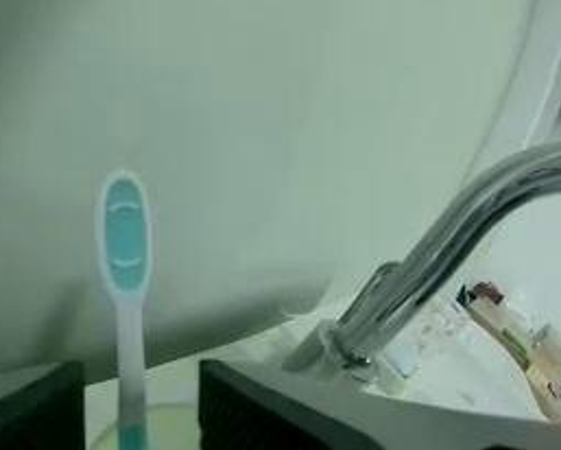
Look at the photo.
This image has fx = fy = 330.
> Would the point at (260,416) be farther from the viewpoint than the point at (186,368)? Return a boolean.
False
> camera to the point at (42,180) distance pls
12.5 centimeters
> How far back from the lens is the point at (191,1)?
13.7 centimeters
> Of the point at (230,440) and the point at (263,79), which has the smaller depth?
The point at (230,440)
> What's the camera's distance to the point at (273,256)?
28.7 centimeters
